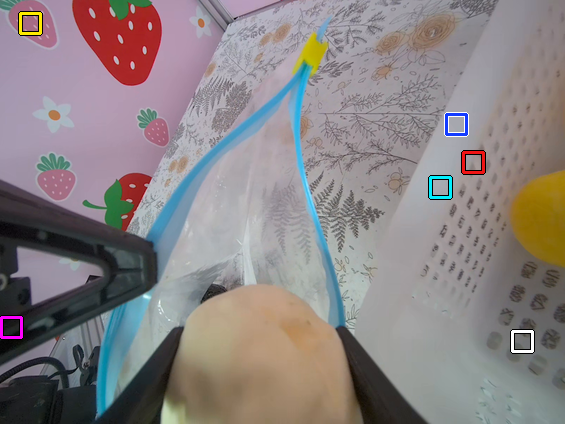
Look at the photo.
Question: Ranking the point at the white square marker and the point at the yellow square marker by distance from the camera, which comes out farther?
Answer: the point at the yellow square marker

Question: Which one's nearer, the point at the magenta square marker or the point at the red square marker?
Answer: the point at the magenta square marker

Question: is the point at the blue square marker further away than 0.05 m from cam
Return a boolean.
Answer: true

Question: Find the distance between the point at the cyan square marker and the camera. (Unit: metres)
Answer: 0.121 m

